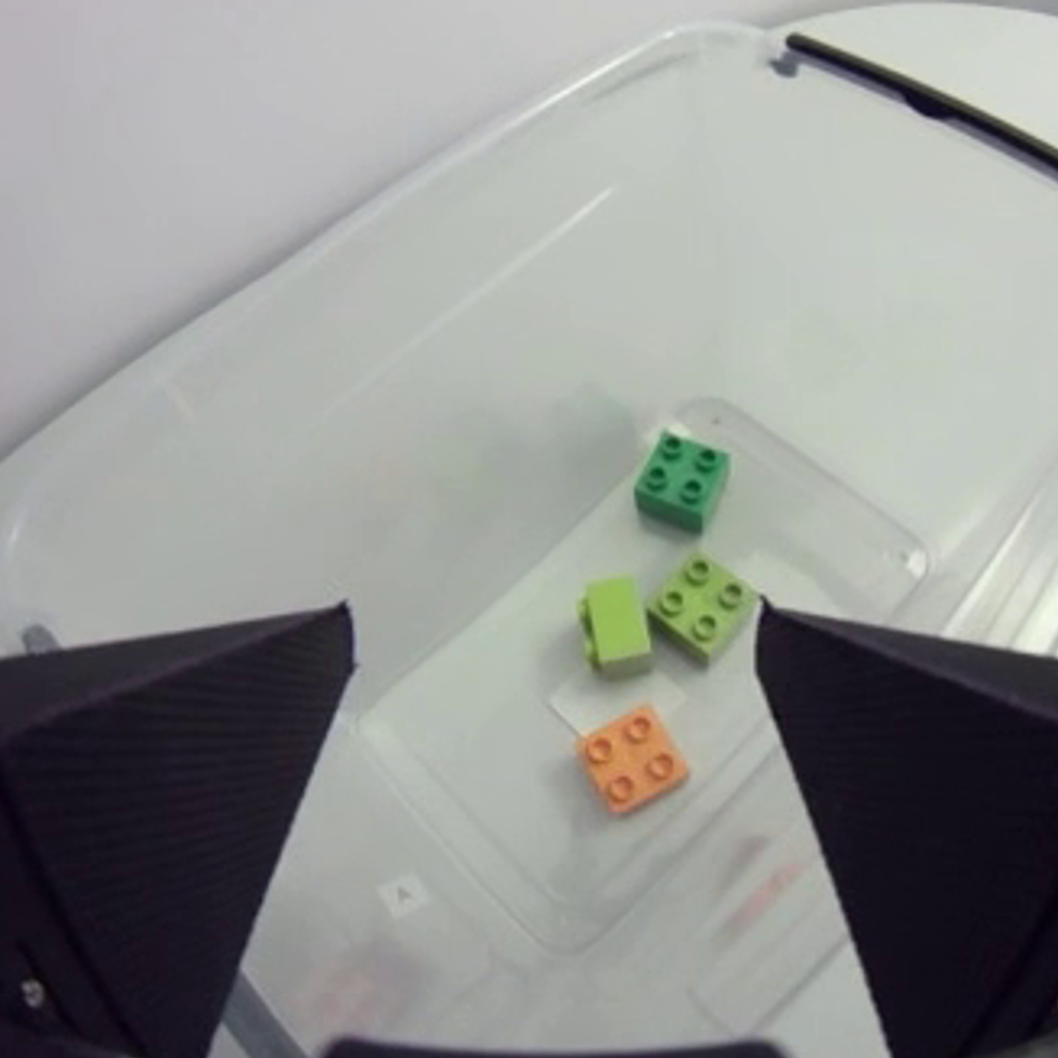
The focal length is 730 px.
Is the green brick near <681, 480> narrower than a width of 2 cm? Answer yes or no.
no
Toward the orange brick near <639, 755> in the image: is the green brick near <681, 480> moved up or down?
down
